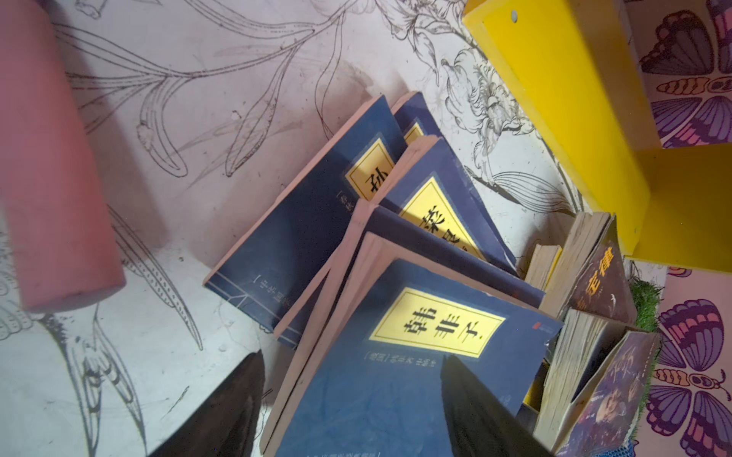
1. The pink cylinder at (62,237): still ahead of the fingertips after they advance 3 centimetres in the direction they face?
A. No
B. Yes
A
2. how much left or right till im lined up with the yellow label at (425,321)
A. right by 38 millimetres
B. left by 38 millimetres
A
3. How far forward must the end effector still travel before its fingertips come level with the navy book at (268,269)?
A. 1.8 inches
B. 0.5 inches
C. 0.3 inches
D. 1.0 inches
A
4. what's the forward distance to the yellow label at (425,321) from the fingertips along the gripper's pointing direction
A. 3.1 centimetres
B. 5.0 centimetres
A
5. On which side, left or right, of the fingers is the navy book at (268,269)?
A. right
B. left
B
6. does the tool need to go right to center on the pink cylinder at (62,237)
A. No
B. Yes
A
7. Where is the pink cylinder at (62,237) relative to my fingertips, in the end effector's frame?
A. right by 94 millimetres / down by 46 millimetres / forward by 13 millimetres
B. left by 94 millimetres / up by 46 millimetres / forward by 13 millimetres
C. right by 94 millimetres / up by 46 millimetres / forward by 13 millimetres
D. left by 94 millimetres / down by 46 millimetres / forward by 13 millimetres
B
